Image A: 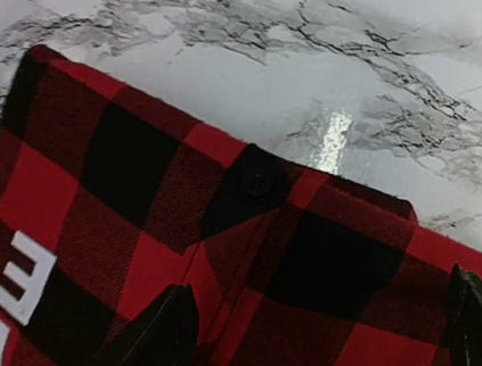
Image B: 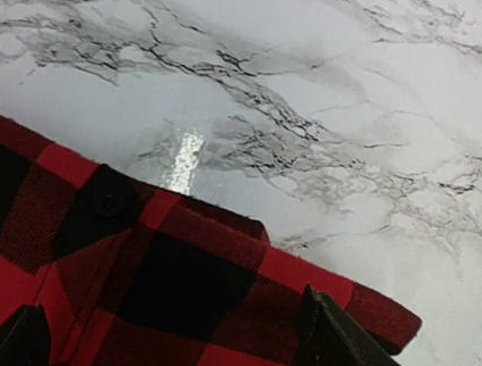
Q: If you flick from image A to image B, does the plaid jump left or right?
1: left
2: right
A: 1
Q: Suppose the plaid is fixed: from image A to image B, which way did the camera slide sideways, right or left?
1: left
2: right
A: 2
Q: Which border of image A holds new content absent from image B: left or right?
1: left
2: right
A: 1
